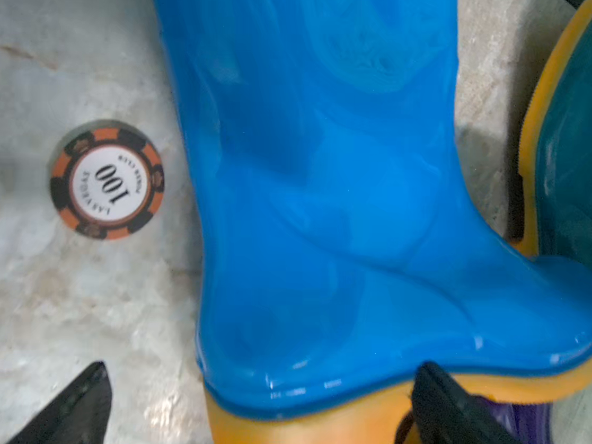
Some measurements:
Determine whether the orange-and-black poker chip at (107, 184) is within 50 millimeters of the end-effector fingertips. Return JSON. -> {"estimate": false}
